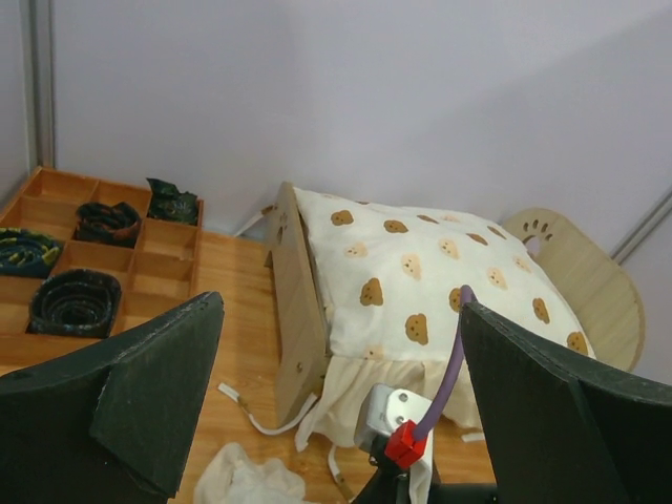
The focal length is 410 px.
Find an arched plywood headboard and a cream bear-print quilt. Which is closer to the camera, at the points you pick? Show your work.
Arched plywood headboard: pixel (601, 293), depth ≈ 65.1 cm
Cream bear-print quilt: pixel (395, 265), depth ≈ 53.9 cm
Depths: 53.9 < 65.1
Answer: cream bear-print quilt
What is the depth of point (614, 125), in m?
0.778
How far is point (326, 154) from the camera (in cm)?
73.7
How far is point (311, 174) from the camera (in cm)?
75.6
